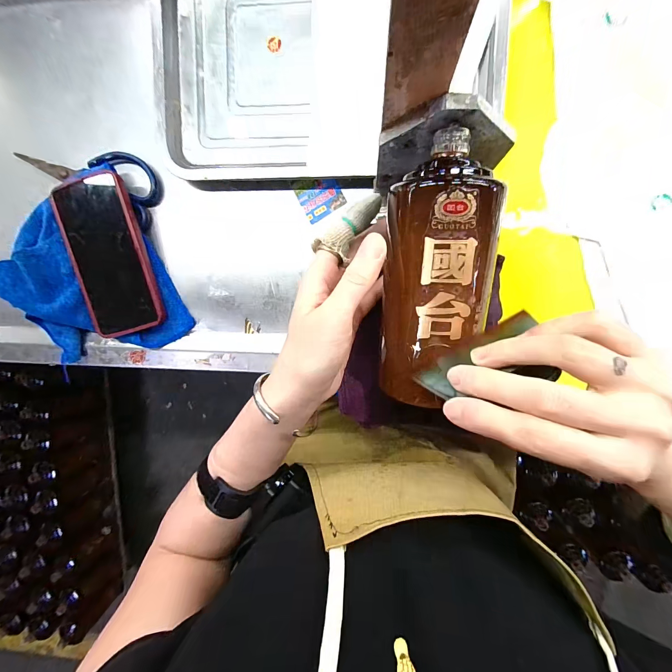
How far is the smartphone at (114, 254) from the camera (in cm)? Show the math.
Edge pixels: (82, 176), (135, 332)
Real size across the view ≈ 18.0 cm
Size in pixels = √((135 - 82)² + (332 - 176)²) = 165 px
Focal length ≈ 310 px
Distance from the camera = focal length × real size / size in pixels = 310 × 18.0 / 165 = 33.8 cm
